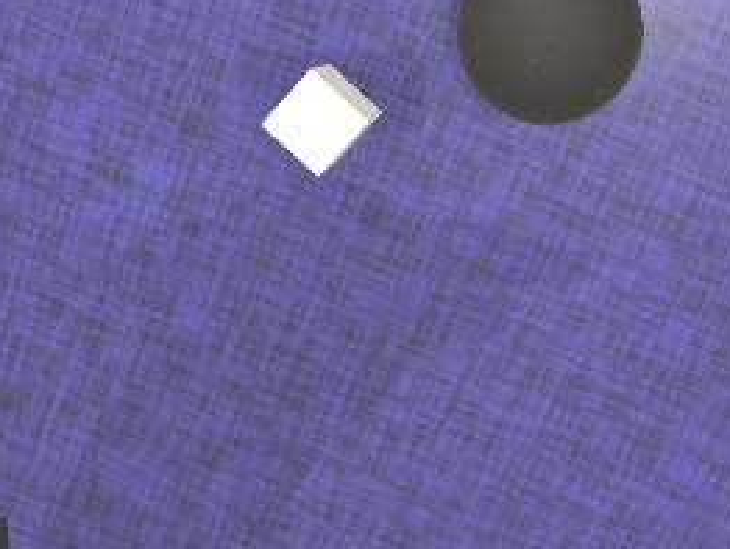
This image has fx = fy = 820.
Measured from the camera, the closer of the ball near (550, 32) and the block near (321, 118) is the ball.
The point at (224, 188) appears at a camera distance of 35cm.
The distance from the camera to the point at (469, 464) comes out to 37cm.
